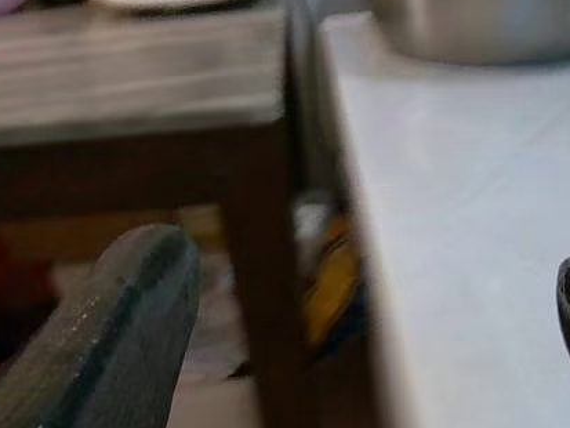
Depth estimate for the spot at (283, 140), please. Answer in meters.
0.445 meters.
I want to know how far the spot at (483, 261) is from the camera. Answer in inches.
8.4 inches.
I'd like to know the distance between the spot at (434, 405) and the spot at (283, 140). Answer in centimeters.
31.5 centimeters.
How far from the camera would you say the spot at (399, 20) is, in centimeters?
46.4 centimeters.
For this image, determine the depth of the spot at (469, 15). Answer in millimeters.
420 millimeters.
